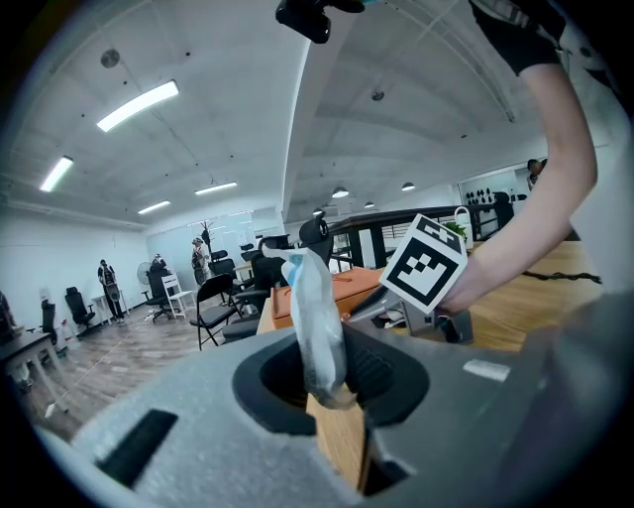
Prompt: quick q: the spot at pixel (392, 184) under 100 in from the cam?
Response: no

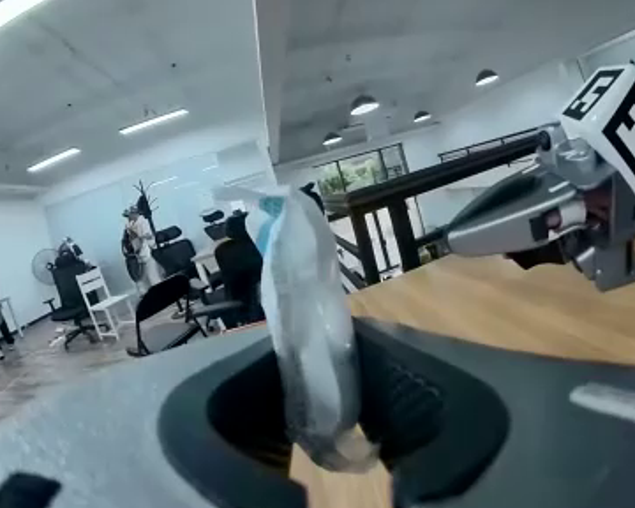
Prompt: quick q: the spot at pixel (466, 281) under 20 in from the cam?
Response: no

